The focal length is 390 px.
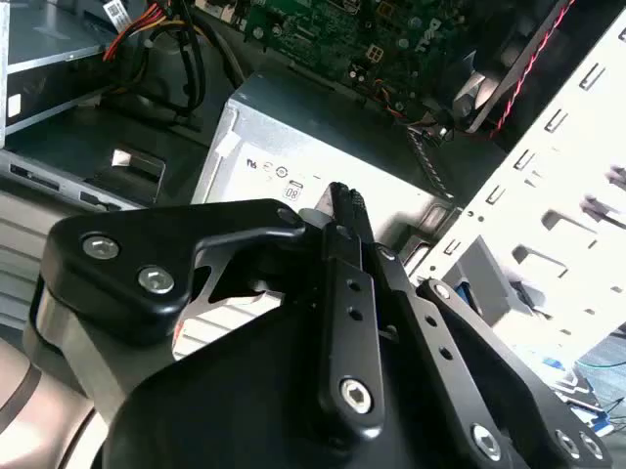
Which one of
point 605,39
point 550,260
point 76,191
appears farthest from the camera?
point 550,260

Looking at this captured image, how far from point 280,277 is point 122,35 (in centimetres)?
24.7

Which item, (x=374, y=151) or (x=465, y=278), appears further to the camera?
(x=465, y=278)

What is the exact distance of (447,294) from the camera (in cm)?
11.8

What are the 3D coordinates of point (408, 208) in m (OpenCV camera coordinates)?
(0.056, -0.014, 0.225)

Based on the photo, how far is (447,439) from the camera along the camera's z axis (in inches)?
2.52

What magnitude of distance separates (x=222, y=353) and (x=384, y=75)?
29.8 cm

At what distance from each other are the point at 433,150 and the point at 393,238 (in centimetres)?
11.1

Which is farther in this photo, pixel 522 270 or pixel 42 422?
pixel 522 270

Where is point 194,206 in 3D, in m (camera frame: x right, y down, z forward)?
(-0.031, -0.007, 0.101)

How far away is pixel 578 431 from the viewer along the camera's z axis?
81mm

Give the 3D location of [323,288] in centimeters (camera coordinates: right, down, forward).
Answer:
(0.3, 1.3, 9.1)

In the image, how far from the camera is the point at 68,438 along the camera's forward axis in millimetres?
386

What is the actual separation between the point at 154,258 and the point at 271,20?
281 millimetres

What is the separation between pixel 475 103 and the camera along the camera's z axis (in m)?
0.21

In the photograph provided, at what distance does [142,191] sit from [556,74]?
0.22m

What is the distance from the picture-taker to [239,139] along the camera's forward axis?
0.680ft

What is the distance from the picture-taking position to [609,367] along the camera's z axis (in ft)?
5.68

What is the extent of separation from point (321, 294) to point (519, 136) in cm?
15.5

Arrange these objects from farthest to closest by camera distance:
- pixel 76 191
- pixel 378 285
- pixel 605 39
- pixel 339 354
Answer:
pixel 76 191 → pixel 605 39 → pixel 378 285 → pixel 339 354

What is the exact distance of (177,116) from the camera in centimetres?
35.0

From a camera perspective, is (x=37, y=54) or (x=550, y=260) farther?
(x=550, y=260)

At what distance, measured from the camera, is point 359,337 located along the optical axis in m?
0.08
